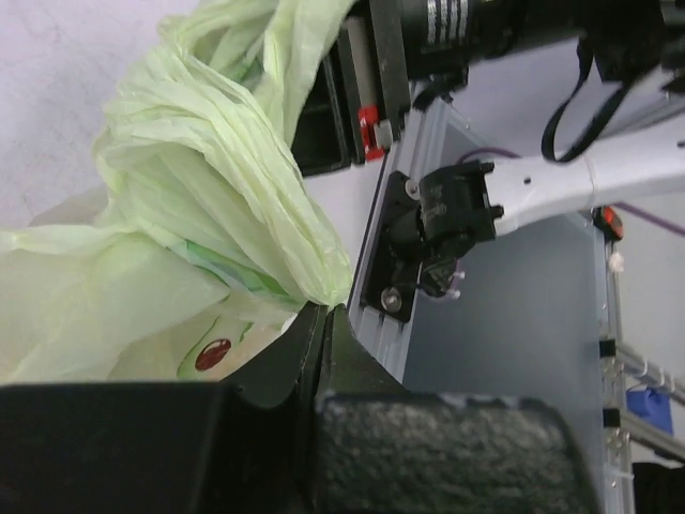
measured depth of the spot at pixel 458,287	22.8 inches
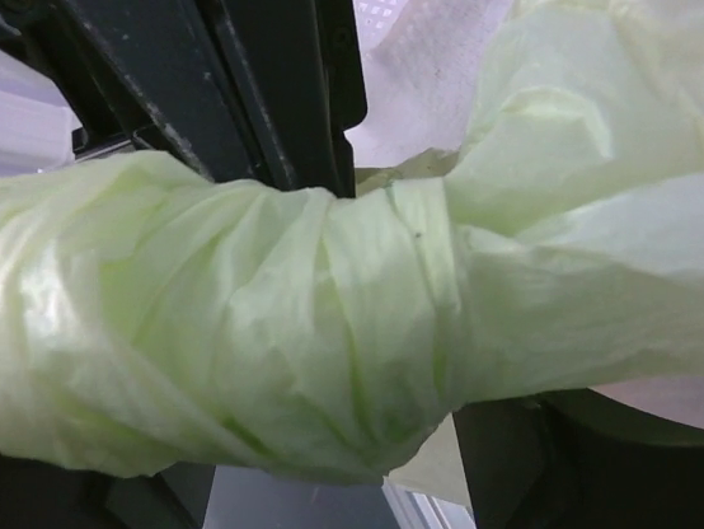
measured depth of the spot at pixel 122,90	4.0 inches
